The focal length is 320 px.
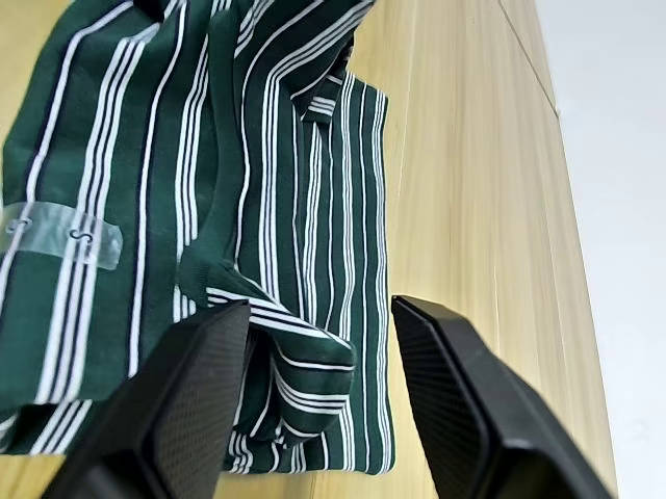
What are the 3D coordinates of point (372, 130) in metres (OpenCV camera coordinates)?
(0.032, -0.112, 0.256)

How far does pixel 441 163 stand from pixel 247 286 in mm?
283

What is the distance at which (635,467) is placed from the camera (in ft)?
1.504

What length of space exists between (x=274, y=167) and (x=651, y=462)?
662mm

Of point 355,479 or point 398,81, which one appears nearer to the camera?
point 355,479

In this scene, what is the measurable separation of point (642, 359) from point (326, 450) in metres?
0.587

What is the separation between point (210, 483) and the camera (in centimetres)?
7.1

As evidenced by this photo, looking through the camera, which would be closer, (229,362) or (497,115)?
(229,362)

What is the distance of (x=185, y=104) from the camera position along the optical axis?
0.505ft

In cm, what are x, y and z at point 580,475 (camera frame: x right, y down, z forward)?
(3.6, 3.0, 4.6)

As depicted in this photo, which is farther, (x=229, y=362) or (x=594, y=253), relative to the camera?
(x=594, y=253)

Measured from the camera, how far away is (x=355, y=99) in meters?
0.249

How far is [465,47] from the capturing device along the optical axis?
43.8cm

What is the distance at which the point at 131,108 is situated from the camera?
14.0 centimetres

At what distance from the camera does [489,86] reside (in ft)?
1.555

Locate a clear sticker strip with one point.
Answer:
(62, 234)

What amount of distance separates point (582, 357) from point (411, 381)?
0.557 m

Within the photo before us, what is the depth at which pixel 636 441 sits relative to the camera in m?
0.466
